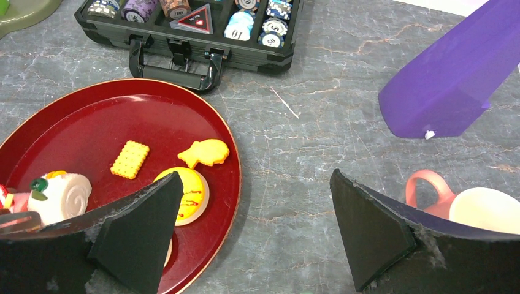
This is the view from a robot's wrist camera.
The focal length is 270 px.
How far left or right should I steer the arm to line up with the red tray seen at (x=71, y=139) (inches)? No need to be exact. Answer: Around 10 in left.
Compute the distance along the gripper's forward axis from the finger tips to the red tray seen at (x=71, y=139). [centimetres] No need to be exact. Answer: Still 15 cm.
